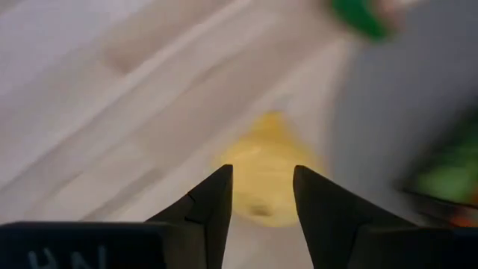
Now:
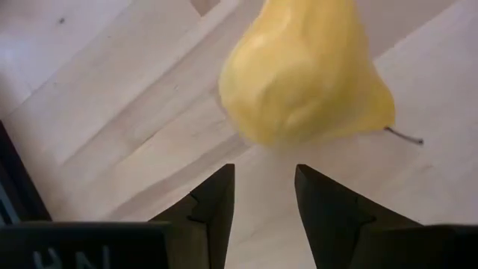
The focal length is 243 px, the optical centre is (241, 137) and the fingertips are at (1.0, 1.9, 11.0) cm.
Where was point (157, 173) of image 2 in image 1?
[81, 209]
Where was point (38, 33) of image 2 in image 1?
out of view
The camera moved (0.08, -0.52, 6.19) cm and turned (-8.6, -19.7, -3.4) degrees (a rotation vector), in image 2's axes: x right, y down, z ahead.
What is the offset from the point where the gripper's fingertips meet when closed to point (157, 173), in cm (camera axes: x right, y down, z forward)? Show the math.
Same point in image 1: (81, 209)
Lens distortion: small, but the shift is too small to rely on once the turn is undone
Estimated depth ≈ 17.3 cm
Right of the camera = (x - centre x) × depth / focal length = (157 - 241) × 17.3 / 243 = -6.0 cm
Down from the camera = (y - centre y) × depth / focal length = (173 - 137) × 17.3 / 243 = 2.6 cm
Offset = (right, down, depth) - fingertips = (-6.0, 2.6, 17.3) - (1.0, 1.9, 11.0) = (-7.0, 0.7, 6.3) cm
Between the fingers? no
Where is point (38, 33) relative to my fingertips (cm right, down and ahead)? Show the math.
Same point in image 1: out of view, so can't triangulate
Estimated depth ≈ 19.9 cm
Right of the camera ≈ -16.9 cm
Down from the camera ≈ -8.7 cm
Offset = (right, down, depth) - fingertips = (-16.9, -8.7, 19.9) - (1.0, 1.9, 11.0) = (-17.9, -10.6, 8.9) cm
Between the fingers? no
